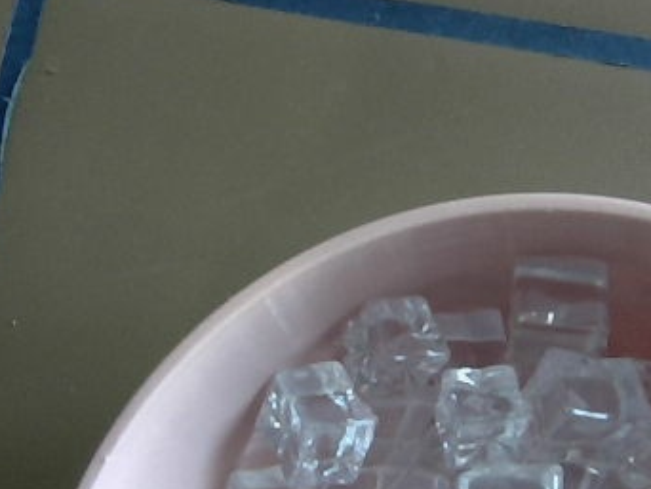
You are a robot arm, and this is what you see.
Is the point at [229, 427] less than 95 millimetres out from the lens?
no
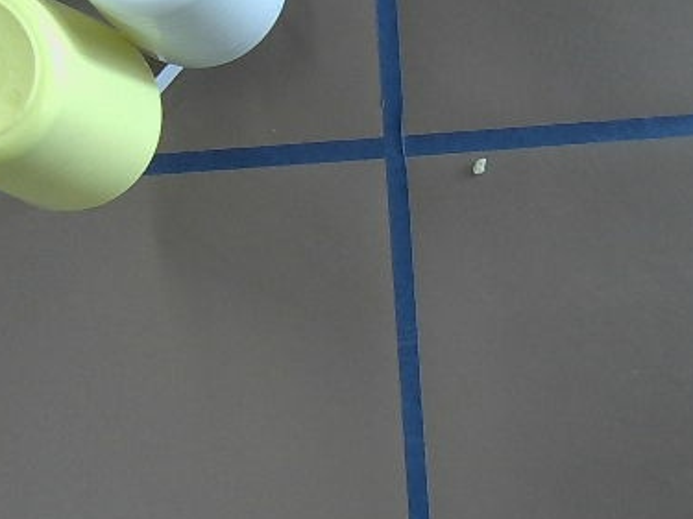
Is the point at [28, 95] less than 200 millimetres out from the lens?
no
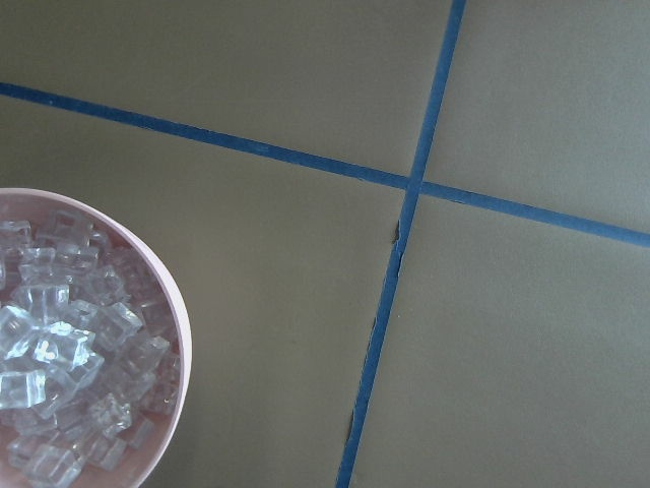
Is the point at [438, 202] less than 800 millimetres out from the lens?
yes
